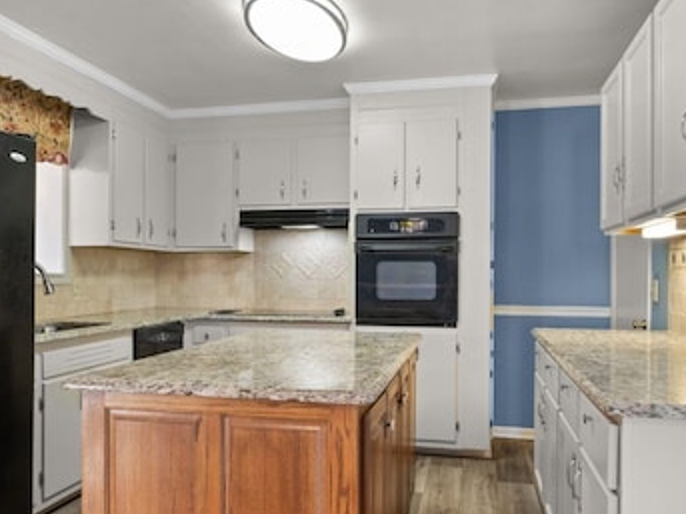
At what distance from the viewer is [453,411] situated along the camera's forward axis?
4.00 meters

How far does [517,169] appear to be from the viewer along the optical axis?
4.60 meters

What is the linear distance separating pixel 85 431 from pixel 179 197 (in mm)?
3330

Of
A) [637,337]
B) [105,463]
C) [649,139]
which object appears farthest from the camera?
[637,337]

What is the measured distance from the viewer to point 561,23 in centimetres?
319

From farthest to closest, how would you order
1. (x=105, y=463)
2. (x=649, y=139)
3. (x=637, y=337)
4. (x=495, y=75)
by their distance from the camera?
1. (x=495, y=75)
2. (x=637, y=337)
3. (x=649, y=139)
4. (x=105, y=463)

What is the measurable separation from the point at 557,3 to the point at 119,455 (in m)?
2.70

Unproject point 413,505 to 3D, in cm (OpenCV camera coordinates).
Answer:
(36, 130, 321)

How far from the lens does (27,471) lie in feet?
8.41

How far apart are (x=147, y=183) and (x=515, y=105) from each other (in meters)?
2.75

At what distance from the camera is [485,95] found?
403 cm

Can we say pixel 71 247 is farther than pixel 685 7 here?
Yes

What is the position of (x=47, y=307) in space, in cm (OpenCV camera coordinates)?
(-184, 31, 378)

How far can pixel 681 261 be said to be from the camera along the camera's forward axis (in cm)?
315

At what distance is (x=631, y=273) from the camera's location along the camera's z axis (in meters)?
4.32

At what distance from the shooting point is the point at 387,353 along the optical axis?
2.26 meters

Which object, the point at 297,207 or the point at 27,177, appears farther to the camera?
the point at 297,207

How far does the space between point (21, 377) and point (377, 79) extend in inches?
108

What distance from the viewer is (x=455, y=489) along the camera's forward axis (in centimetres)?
346

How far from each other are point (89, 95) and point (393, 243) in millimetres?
2127

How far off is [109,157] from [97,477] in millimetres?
2827

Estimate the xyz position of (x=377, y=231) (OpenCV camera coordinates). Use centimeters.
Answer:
(22, -17, 415)

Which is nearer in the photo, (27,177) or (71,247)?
(27,177)
